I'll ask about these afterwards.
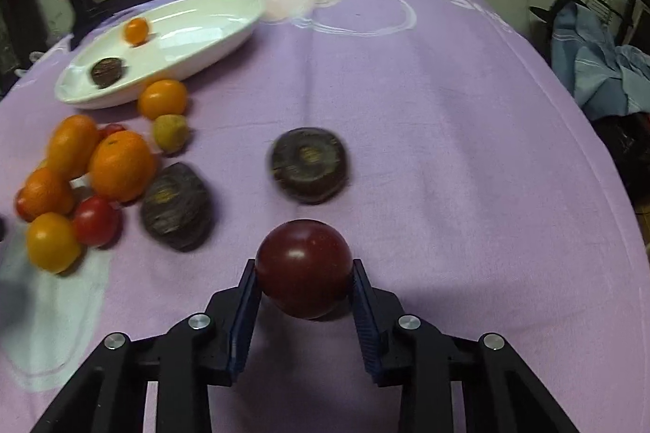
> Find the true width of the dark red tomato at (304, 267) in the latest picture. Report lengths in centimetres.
3.6
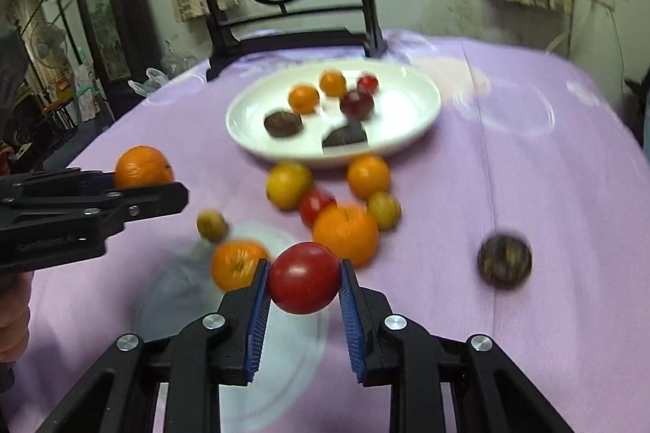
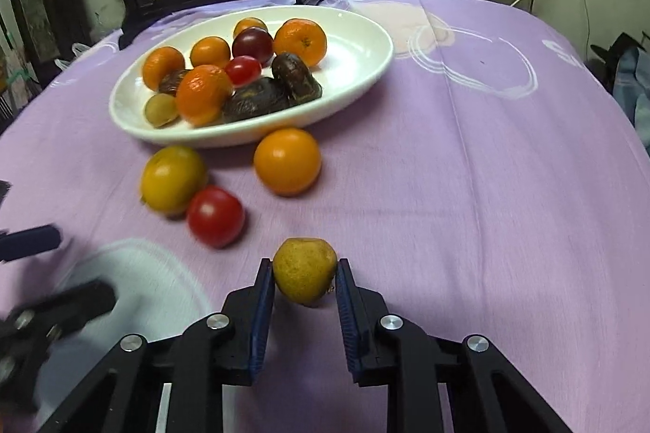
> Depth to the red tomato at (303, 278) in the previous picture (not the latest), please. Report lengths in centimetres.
10.6
